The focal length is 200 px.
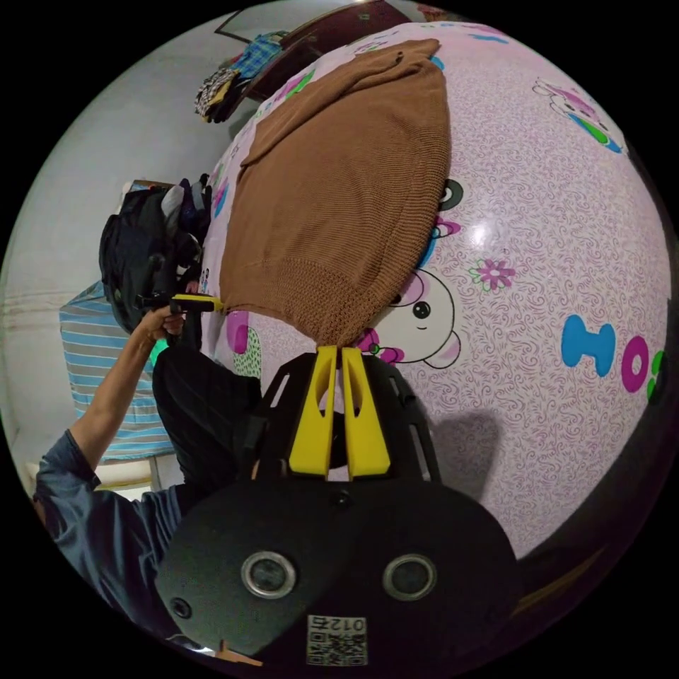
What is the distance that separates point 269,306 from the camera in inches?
12.37

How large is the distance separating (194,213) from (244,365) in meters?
0.864

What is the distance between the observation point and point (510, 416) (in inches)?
4.68

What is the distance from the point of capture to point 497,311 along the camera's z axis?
0.125 metres

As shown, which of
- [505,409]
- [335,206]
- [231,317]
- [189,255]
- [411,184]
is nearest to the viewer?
[505,409]

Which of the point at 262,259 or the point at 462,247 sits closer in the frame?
the point at 462,247

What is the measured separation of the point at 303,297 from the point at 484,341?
0.207 m

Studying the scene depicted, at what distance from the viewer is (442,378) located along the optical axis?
15.9cm

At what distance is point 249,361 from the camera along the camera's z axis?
398 mm

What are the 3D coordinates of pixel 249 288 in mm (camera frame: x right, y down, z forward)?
(-178, -117, 366)

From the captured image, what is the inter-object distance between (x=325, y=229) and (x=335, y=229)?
2.0cm

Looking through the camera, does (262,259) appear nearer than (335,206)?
No

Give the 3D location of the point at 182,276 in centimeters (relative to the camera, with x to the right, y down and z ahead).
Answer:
(-70.1, -31.7, 70.3)

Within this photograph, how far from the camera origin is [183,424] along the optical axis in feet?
1.149

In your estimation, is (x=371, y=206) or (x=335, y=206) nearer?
(x=371, y=206)

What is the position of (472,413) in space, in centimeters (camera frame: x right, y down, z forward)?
(11.3, 5.5, 14.1)

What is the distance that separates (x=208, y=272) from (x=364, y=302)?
754 mm

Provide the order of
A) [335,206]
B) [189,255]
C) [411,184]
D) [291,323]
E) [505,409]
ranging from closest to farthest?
[505,409] < [411,184] < [335,206] < [291,323] < [189,255]

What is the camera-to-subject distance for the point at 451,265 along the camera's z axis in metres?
0.146

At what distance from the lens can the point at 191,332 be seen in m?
0.726

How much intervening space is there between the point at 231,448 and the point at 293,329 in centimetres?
23.3

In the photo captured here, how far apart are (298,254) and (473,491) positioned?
0.347 meters

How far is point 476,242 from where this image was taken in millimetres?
129
